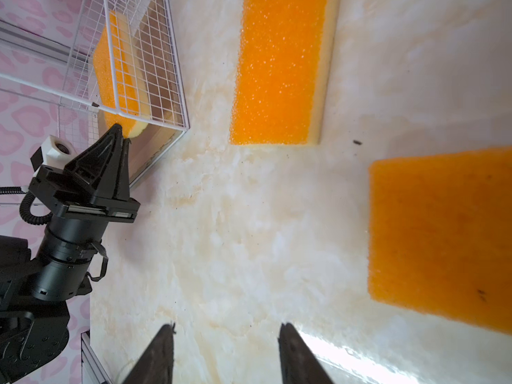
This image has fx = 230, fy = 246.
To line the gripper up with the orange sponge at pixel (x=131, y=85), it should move 0.093 metres left and 0.084 metres up.
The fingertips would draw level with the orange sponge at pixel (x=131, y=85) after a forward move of 0.206 metres.
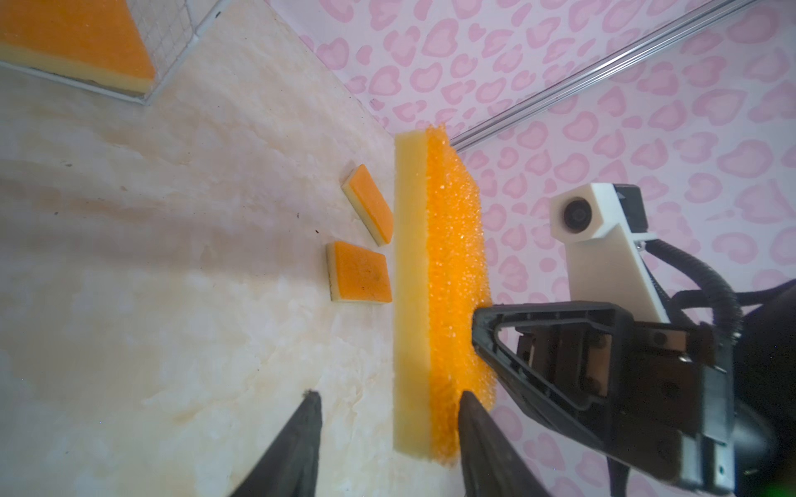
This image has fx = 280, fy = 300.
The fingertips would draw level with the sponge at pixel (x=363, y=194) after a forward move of 0.363 metres.
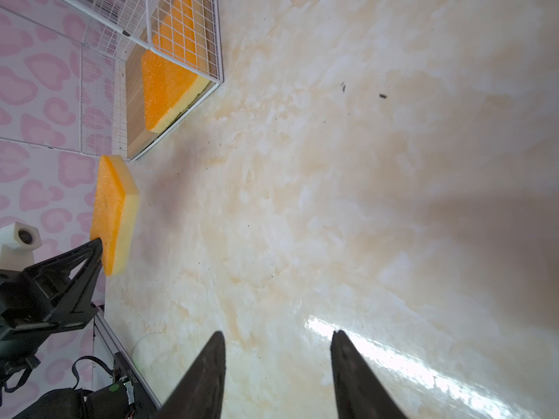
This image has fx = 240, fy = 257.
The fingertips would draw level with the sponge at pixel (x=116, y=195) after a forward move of 0.160 metres.
